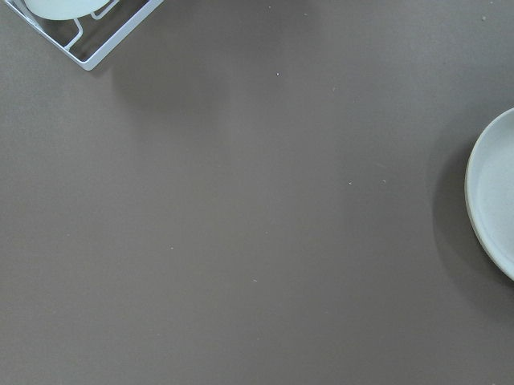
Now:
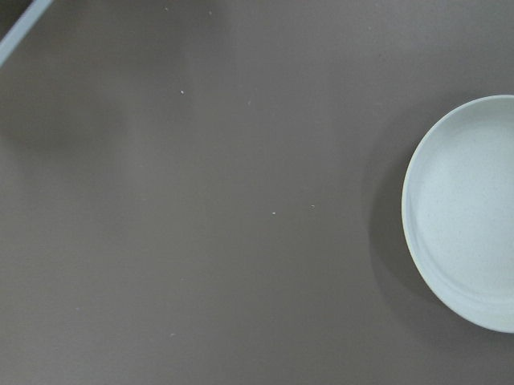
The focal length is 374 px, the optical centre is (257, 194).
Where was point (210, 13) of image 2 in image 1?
[305, 14]
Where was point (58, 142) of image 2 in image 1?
[168, 102]
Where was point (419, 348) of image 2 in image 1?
[475, 320]
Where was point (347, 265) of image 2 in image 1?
[412, 237]
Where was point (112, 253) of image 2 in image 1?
[205, 202]
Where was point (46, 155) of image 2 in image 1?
[156, 112]
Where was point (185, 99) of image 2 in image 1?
[280, 80]
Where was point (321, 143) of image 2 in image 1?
[393, 129]
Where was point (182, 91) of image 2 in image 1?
[278, 73]
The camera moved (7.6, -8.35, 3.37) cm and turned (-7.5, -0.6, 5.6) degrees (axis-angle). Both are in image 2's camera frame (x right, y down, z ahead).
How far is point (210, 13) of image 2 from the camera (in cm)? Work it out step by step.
Match in image 1: (305, 14)
Lens distortion: small
Corrected for the turn = (305, 14) rotated by (7.5, 0.6, -5.6) degrees = (291, -55)
Shift in x = 291 - 210 = 81 px
Pixels from centre = 291 - 257 = 34 px
Depth = (focal length * move right - pixels from centre * move ahead) / shift = (374 * 7.6 - 34 * 3.37) / 81 = (2842.4 - 114.58) / 81 = 2727.82 / 81 = 33.7 cm
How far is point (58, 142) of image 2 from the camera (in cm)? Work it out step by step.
Match in image 1: (168, 102)
Lens distortion: small
Corrected for the turn = (168, 102) rotated by (7.5, 0.6, -5.6) degrees = (157, 58)
Shift in x = 157 - 58 = 99 px
Pixels from centre = 157 - 257 = -100 px
Depth = (focal length * move right - pixels from centre * move ahead) / shift = (374 * 7.6 - (-100) * 3.37) / 99 = (2842.4 - (-337)) / 99 = 3179.4 / 99 = 32.1 cm
